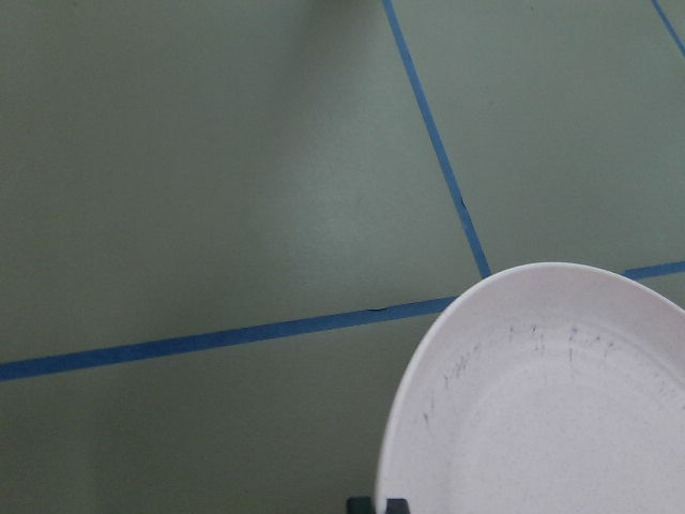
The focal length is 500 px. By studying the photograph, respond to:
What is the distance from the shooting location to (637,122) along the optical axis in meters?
0.513

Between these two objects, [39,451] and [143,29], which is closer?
[39,451]

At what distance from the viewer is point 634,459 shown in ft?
0.776

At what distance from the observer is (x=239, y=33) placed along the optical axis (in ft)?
1.361

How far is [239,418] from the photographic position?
0.293 m

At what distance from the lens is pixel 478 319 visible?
22.1 cm

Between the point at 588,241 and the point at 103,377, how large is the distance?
0.385 meters

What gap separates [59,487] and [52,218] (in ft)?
0.516

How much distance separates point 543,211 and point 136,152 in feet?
1.071

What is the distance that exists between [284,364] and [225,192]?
0.128 meters

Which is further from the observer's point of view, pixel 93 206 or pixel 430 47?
pixel 430 47

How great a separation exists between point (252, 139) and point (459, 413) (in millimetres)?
253

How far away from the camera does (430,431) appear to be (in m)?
0.206

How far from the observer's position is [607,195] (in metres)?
0.457

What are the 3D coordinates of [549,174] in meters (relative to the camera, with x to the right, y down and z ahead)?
(0.186, -0.077, 0.448)

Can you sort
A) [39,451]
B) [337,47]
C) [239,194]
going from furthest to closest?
[337,47] > [239,194] > [39,451]

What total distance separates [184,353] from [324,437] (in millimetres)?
99

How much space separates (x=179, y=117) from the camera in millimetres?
366

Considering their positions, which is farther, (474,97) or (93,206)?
(474,97)

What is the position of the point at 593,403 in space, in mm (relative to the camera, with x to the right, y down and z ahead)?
(122, 70, 242)

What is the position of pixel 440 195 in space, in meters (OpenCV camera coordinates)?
(0.079, -0.052, 0.403)

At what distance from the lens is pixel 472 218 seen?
1.319 feet

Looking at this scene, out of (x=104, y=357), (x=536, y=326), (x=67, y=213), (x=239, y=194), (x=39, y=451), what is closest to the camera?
(x=536, y=326)
